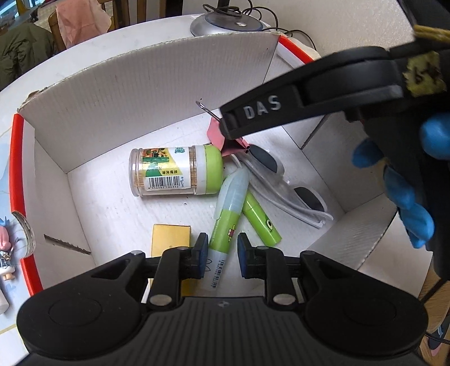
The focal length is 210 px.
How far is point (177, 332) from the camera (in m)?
0.046
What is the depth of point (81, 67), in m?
0.268
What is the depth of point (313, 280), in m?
0.070
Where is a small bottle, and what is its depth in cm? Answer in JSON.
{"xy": [194, 169], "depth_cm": 17.1}
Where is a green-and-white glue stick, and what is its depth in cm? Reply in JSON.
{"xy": [233, 191], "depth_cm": 18.2}
